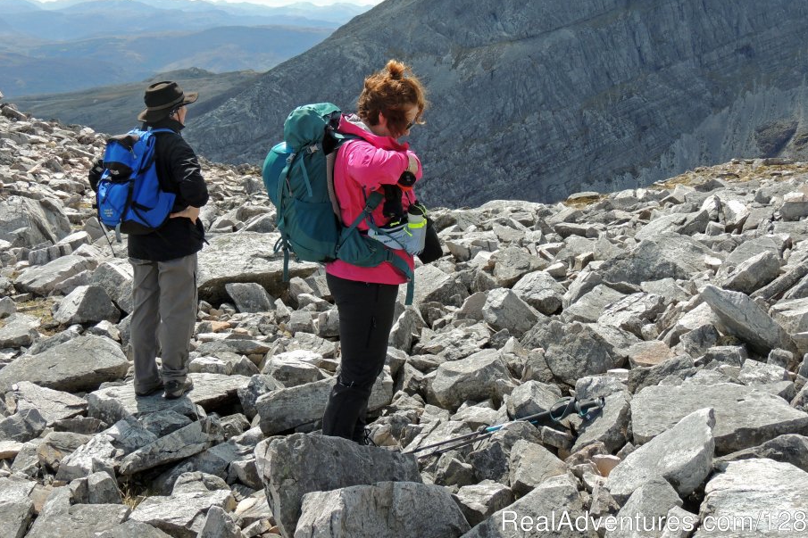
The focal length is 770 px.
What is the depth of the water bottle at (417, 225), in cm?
585.5
